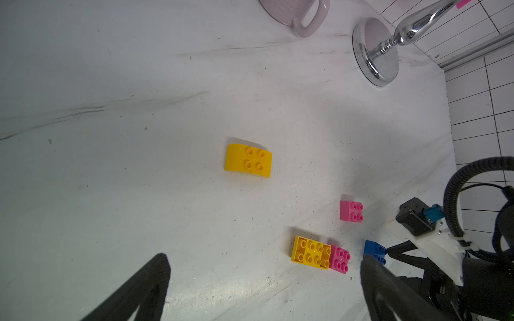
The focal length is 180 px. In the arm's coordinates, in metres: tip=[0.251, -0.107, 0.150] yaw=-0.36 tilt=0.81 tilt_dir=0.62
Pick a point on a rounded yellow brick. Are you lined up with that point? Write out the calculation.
Rounded yellow brick: at (249, 161)
Going straight down, the gripper lands at: (208, 226)
Gap right in the picture ≈ 0.041 m
Gap up in the picture ≈ 0.073 m
Picture right, in the arm's axes = (cos(yaw), sin(yaw)) = (cos(-0.36), sin(-0.36)) = (0.936, -0.352)
Picture up, in the arm's axes = (-sin(yaw), cos(yaw)) = (0.352, 0.936)
Move = gap right × picture right + gap up × picture up = 0.041 × (0.936, -0.352) + 0.073 × (0.352, 0.936) = (0.064, 0.054) m
Goal = tip + move = (0.251, -0.107) + (0.064, 0.054) = (0.315, -0.053) m
Distance to move = √(0.064² + 0.054²) = 0.084 m
Lined up (within 0.02 m)? 0.084 ≥ 0.02, so no
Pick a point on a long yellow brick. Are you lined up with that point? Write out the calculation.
Long yellow brick: at (311, 252)
Going straight down, the gripper lands at: (208, 226)
Gap right in the picture ≈ 0.139 m
Gap up in the picture ≈ -0.040 m
Picture right, in the arm's axes = (cos(yaw), sin(yaw)) = (cos(-0.36), sin(-0.36)) = (0.936, -0.352)
Picture up, in the arm's axes = (-sin(yaw), cos(yaw)) = (0.352, 0.936)
Move = gap right × picture right + gap up × picture up = 0.139 × (0.936, -0.352) + (-0.040) × (0.352, 0.936) = (0.116, -0.086) m
Goal = tip + move = (0.251, -0.107) + (0.116, -0.086) = (0.367, -0.193) m
Distance to move = √(0.116² + (-0.086)²) = 0.144 m
Lined up (within 0.02 m)? 0.144 ≥ 0.02, so no
